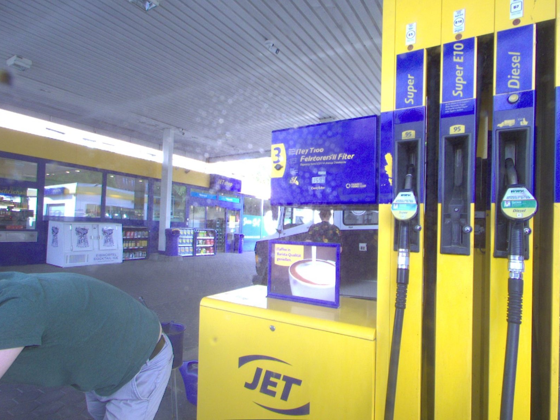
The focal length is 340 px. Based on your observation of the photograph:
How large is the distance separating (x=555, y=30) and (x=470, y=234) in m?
0.64

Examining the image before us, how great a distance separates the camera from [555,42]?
1077mm

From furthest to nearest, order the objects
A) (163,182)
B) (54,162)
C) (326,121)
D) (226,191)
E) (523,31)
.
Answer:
1. (226,191)
2. (163,182)
3. (54,162)
4. (326,121)
5. (523,31)

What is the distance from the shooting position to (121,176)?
41.1 feet

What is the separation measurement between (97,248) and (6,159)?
3508 mm

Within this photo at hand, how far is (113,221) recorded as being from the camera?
11393 mm

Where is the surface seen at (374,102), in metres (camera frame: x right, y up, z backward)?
(0.32, 0.36, -1.21)

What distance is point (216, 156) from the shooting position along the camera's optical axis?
17162 mm

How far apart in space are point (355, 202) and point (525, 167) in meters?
0.60

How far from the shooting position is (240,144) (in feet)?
47.1

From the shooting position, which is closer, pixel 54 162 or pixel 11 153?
pixel 11 153

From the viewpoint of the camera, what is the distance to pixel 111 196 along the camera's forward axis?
16171mm

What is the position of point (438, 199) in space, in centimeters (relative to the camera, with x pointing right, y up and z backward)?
(60, 4, -133)

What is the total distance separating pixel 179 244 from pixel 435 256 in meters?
9.45

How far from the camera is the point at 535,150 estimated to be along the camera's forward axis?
1204 mm

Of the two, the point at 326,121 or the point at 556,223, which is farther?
the point at 326,121

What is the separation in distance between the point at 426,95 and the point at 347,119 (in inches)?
13.5

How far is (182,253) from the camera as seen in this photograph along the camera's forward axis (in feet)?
43.9

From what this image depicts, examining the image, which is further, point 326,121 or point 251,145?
point 251,145

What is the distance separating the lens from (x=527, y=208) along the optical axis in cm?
112

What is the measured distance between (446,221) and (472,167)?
7.9 inches

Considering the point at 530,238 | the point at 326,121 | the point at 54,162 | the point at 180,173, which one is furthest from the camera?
the point at 180,173

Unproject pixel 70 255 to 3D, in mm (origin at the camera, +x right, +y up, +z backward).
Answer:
(-5792, -1202, -9210)
